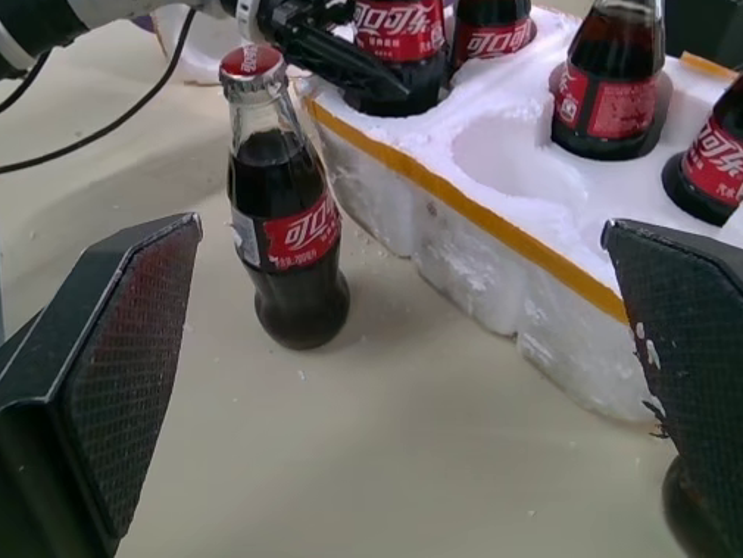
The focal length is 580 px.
Input: What's the minimum gripper opening that fits around the bottle near (287,220)?
Output: I'd put it at 4.8 cm.
